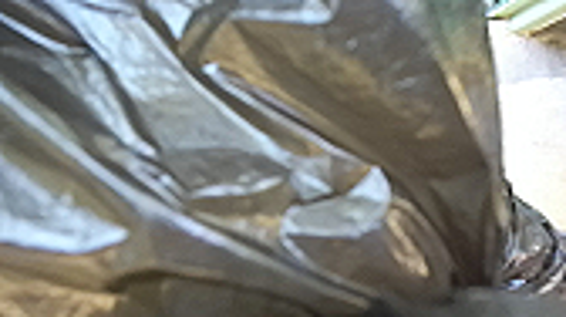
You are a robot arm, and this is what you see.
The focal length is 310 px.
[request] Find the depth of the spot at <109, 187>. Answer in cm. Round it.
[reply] 11 centimeters.
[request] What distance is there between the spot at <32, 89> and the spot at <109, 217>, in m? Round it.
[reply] 0.06 meters.
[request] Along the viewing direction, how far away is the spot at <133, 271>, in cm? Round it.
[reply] 11 centimeters.
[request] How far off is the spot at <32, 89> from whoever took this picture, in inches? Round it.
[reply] 5 inches.
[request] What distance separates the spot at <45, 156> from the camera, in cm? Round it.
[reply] 11 centimeters.
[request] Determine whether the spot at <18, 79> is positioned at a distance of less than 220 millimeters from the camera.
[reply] Yep.
